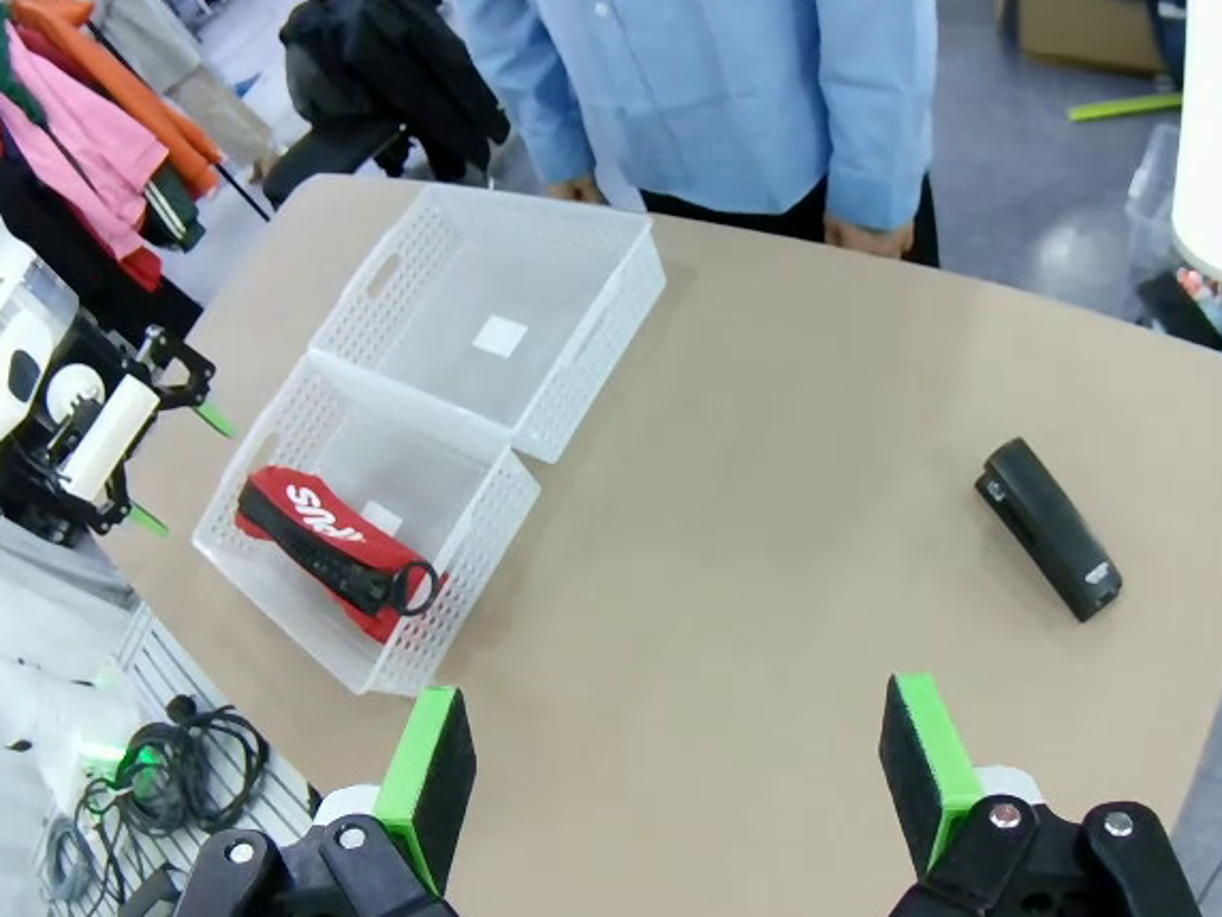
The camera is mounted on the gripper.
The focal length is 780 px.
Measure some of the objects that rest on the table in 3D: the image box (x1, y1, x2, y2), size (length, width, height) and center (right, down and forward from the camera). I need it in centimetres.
- black stapler: [976, 438, 1122, 622]; [11.1, 3.9, 5.0]; [26.6, 4.8, 42.1] cm

